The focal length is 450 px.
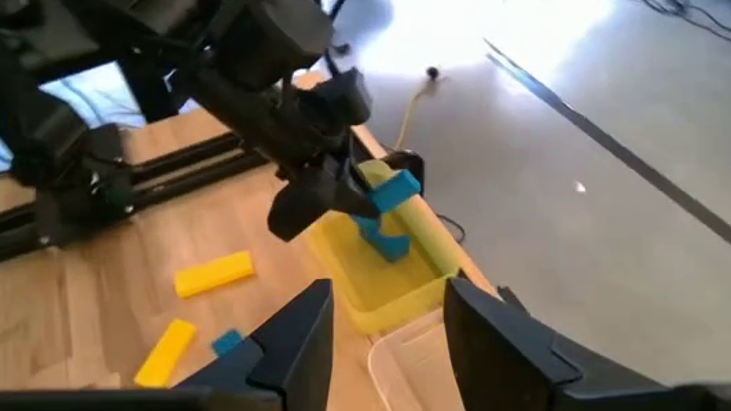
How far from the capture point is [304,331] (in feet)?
0.247

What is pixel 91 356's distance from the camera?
473 mm

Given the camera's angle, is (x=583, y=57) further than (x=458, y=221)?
Yes

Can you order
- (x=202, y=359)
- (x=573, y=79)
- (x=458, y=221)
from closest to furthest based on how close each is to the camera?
(x=202, y=359) → (x=458, y=221) → (x=573, y=79)

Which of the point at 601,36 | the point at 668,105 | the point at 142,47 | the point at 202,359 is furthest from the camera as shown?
the point at 601,36

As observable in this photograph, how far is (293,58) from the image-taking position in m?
0.343

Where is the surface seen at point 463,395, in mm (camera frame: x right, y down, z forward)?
(20, 39, 91)

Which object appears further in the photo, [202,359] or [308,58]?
[202,359]

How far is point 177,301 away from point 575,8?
3.007 metres

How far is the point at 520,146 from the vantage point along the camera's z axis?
1.970 meters

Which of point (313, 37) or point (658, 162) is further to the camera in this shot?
point (658, 162)

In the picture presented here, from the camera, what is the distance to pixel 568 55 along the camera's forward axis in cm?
243.1

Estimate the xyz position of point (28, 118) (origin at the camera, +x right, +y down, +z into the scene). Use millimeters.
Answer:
(-364, -93, 469)

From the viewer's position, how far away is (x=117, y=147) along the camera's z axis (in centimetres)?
65.3

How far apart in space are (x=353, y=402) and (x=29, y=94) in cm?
47.7

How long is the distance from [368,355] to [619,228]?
150.9 centimetres

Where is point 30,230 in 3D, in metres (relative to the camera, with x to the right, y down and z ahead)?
(-0.440, 0.032, 0.568)

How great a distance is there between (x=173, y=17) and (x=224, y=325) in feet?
1.043

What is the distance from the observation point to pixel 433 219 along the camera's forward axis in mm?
514

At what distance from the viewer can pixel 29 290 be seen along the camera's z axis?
0.529 m

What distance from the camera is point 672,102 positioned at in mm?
2138

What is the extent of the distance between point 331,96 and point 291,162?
2.73 inches

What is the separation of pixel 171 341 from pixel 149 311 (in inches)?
2.46
